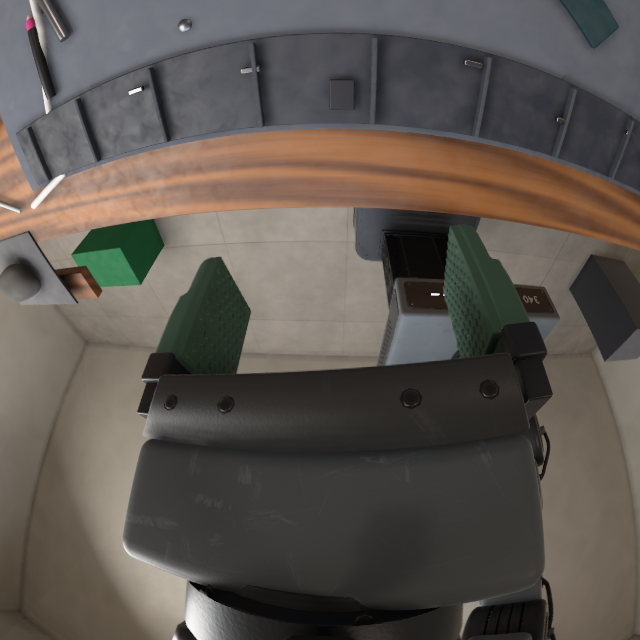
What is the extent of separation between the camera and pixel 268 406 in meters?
0.067

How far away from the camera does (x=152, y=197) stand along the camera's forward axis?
427mm

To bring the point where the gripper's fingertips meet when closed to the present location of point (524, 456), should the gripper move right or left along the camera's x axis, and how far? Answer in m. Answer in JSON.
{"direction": "right", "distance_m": 0.033}

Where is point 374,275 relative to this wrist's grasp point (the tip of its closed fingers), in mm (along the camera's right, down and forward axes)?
(275, -210, 1412)

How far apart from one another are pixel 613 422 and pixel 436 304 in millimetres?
2722

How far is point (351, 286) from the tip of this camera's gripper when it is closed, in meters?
1.502

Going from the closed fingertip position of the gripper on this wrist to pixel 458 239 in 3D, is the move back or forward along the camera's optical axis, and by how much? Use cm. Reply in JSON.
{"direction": "back", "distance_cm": 3.0}

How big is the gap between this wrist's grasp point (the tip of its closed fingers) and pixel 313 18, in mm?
331

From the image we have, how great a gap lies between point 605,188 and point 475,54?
34.9 centimetres

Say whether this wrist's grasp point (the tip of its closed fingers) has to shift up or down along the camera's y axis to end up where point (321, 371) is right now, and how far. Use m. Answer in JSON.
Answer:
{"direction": "down", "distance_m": 0.033}

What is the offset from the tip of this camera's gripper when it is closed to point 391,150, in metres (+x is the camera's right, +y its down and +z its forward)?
(0.091, -0.212, 0.233)

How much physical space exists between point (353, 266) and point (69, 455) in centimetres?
251.0

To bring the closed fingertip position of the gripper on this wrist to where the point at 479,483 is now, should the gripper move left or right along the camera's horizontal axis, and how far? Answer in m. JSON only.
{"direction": "right", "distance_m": 0.022}

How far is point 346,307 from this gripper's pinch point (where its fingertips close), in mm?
1629

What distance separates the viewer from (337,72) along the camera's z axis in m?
0.268

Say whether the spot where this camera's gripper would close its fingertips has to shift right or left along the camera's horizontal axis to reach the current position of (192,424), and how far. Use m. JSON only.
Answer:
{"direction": "left", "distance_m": 0.039}

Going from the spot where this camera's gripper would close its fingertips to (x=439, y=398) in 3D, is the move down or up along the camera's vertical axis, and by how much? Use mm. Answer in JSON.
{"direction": "down", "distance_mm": 37}

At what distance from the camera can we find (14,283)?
1.624 feet

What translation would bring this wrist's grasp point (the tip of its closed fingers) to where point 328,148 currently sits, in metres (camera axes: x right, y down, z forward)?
(0.004, -0.213, 0.238)

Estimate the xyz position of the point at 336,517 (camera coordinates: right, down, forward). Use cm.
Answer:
(0.3, 3.7, 4.8)
